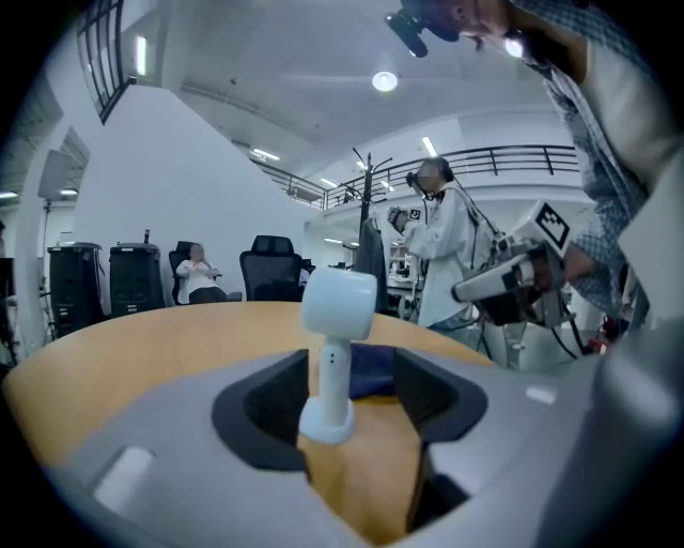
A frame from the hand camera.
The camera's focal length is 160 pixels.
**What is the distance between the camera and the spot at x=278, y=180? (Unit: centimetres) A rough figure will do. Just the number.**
389

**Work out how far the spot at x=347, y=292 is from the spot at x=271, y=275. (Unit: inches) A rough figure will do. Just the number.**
50

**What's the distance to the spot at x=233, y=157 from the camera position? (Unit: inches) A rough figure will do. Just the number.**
72

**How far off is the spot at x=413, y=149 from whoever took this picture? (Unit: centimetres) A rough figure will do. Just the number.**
418

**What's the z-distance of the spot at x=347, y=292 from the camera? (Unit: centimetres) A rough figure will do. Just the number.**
12

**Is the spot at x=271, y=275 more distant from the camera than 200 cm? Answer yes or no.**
No.

